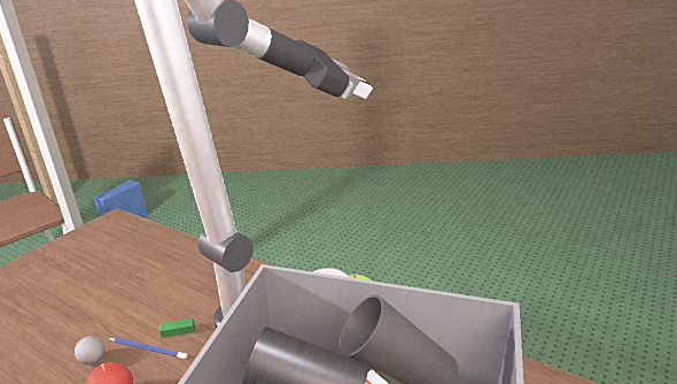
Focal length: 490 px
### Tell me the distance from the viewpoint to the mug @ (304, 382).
425 mm

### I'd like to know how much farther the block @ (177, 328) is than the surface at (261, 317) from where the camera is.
118 mm

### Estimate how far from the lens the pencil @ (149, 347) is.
701 mm

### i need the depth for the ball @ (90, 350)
659 mm

